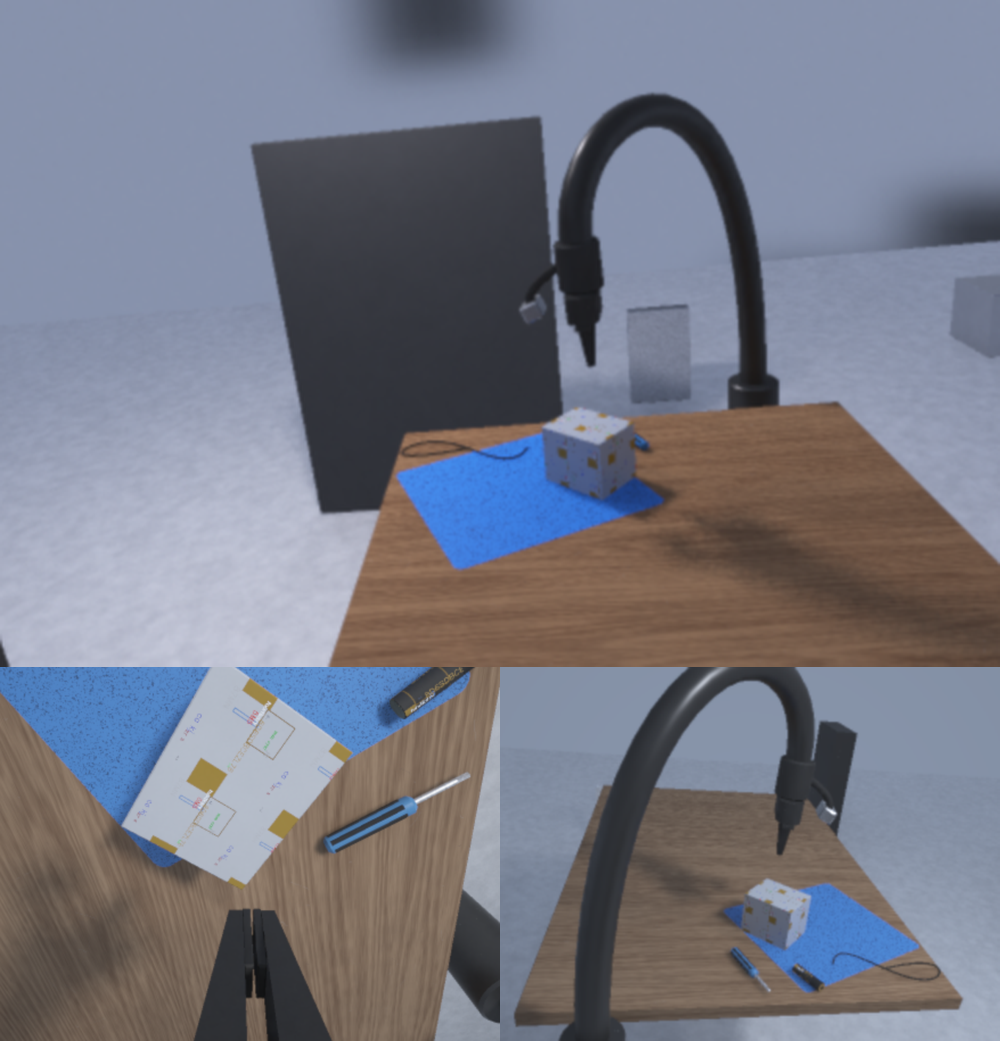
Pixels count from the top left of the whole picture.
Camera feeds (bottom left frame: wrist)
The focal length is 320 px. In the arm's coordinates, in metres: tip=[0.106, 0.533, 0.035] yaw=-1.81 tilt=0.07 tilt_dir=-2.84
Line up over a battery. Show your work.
Battery: at (442, 675)
Spot straight below the gripper: (239, 809)
Offset right in the picture: about 0.138 m
Offset up in the picture: about 0.070 m
Picture right, in the arm's axes = (cos(yaw), sin(yaw)) = (cos(-1.81), sin(-1.81)) = (-0.237, -0.972)
Picture up, in the arm's axes = (-sin(yaw), cos(yaw)) = (0.972, -0.237)
Move = offset right * picture right + offset up * picture up = 0.138 * (-0.237, -0.972) + 0.070 * (0.972, -0.237) = (0.035, -0.151) m
New position = tip + move = (0.106, 0.533) + (0.035, -0.151) = (0.141, 0.382) m
Length of the move = sqrt(0.035^2 + (-0.151)^2) = 0.155 m
Lined up to begin with (within 0.02 m)? 0.155 >= 0.02, so no
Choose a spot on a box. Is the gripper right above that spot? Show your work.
Box: at (233, 778)
Spot straight below the gripper: (239, 809)
Offset right in the picture: about -0.003 m
Offset up in the picture: about 0.019 m
Picture right, in the arm's axes = (cos(yaw), sin(yaw)) = (cos(-1.81), sin(-1.81)) = (-0.237, -0.972)
Picture up, in the arm's axes = (-sin(yaw), cos(yaw)) = (0.972, -0.237)
Move = offset right * picture right + offset up * picture up = -0.003 * (-0.237, -0.972) + 0.019 * (0.972, -0.237) = (0.019, -0.002) m
New position = tip + move = (0.106, 0.533) + (0.019, -0.002) = (0.125, 0.531) m
Length of the move = sqrt(0.019^2 + (-0.002)^2) = 0.019 m
Lined up (within 0.02 m)? 0.019 < 0.02, so yes
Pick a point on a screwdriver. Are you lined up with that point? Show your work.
Screwdriver: at (382, 819)
Spot straight below the gripper: (239, 809)
Offset right in the picture: about 0.121 m
Offset up in the picture: about -0.037 m
Picture right, in the arm's axes = (cos(yaw), sin(yaw)) = (cos(-1.81), sin(-1.81)) = (-0.237, -0.972)
Picture up, in the arm's axes = (-sin(yaw), cos(yaw)) = (0.972, -0.237)
Move = offset right * picture right + offset up * picture up = 0.121 * (-0.237, -0.972) + (-0.037) * (0.972, -0.237) = (-0.065, -0.109) m
New position = tip + move = (0.106, 0.533) + (-0.065, -0.109) = (0.041, 0.424) m
Length of the move = sqrt((-0.065)^2 + (-0.109)^2) = 0.127 m
Lined up (within 0.02 m)? 0.127 >= 0.02, so no
